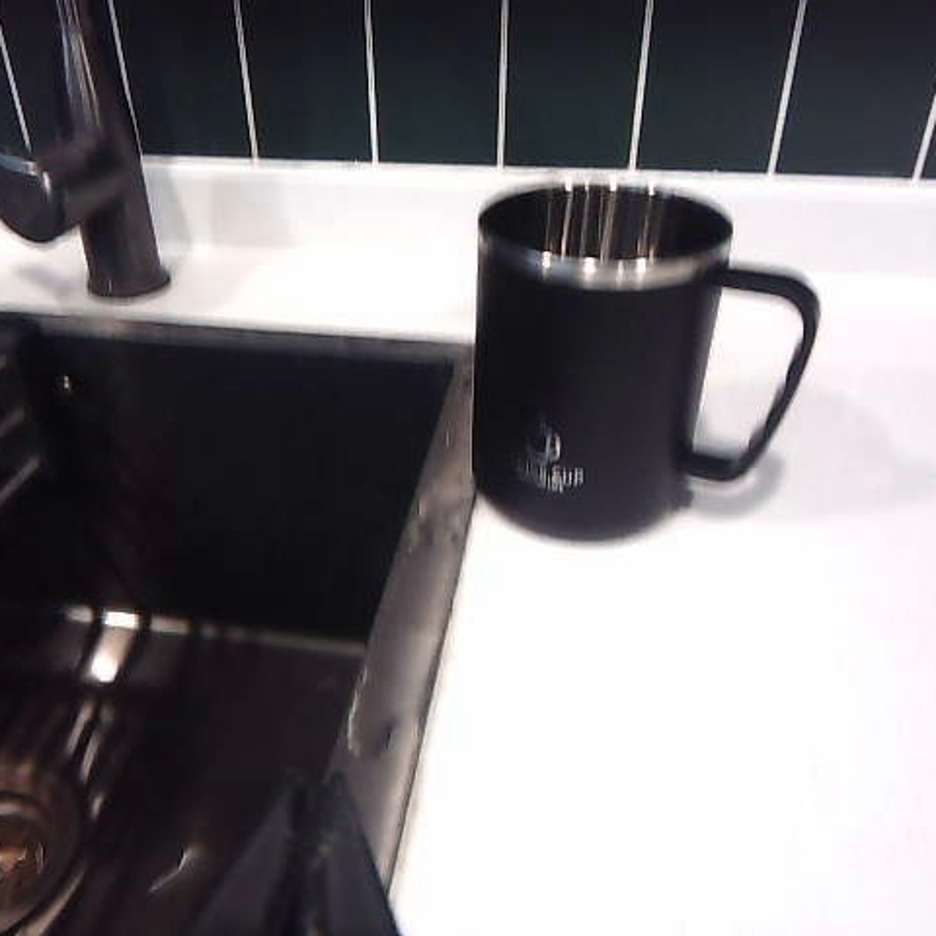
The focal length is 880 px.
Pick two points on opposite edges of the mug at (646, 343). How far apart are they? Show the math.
Real size ≈ 12.8 cm
Endpoints: (640, 531), (651, 188)
Size in pixels = √((651 - 640)² + (531 - 188)²) = 343 px
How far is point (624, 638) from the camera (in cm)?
29.3
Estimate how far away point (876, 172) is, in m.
0.499
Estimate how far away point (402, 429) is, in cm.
46.7
